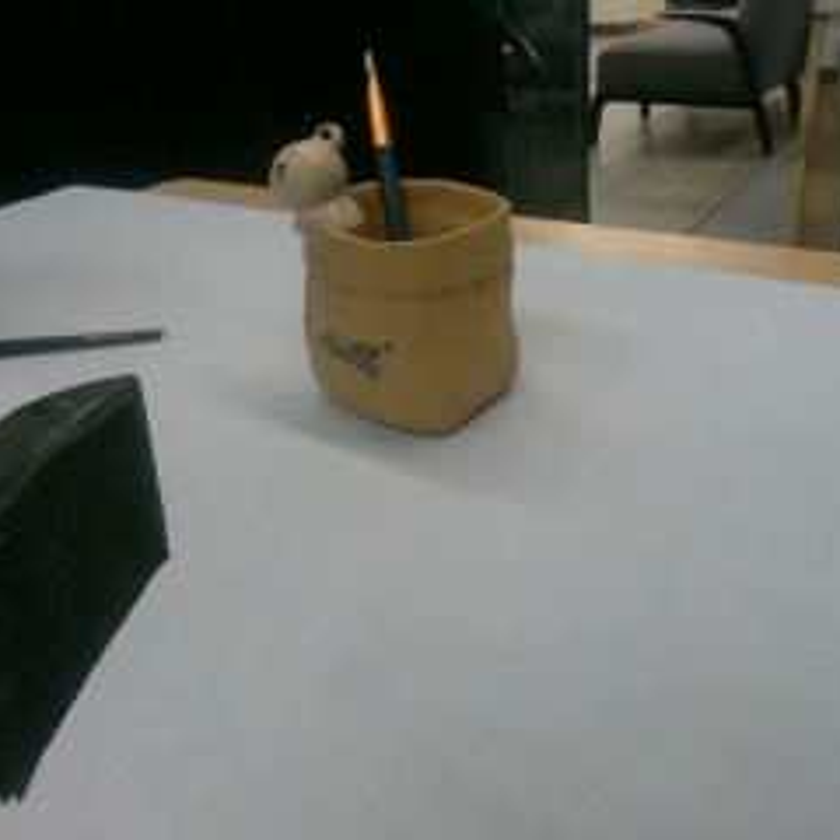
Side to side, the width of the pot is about 0.08 m.
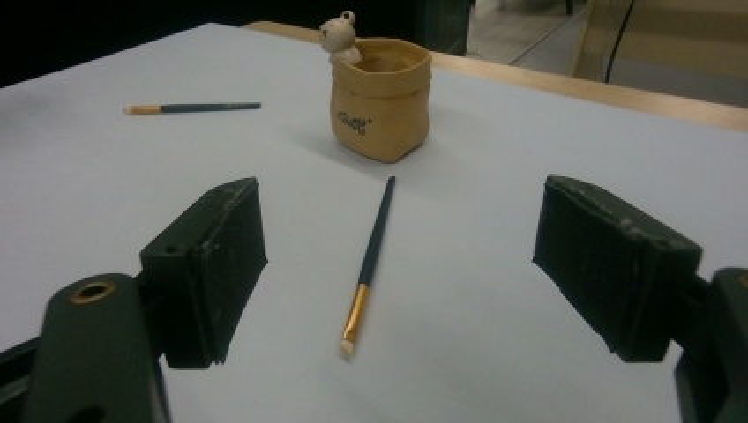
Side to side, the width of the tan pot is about 0.08 m.
